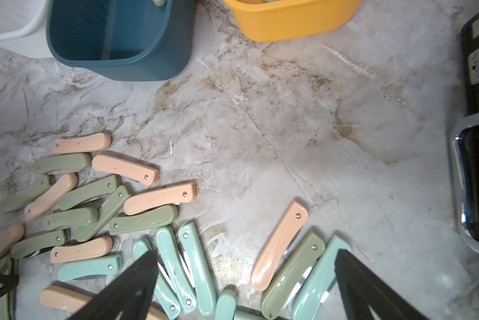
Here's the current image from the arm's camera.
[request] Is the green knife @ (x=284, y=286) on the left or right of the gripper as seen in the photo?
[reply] right
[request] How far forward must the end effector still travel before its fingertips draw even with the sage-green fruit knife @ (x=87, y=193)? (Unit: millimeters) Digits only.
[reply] 139
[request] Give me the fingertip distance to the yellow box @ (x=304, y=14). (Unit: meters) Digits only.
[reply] 0.199
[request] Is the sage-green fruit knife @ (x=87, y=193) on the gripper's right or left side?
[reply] left
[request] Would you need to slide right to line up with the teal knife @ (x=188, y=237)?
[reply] No
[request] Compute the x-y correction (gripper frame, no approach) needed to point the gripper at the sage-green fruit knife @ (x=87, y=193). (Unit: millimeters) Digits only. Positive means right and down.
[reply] (-221, 68)
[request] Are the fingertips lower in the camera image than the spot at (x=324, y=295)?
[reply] No
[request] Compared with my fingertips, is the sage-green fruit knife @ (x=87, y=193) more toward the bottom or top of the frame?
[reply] Top
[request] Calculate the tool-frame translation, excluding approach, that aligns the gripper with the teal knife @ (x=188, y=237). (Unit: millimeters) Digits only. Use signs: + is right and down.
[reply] (-71, 92)
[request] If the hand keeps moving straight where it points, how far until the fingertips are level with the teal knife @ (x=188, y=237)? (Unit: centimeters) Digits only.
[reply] 9.2
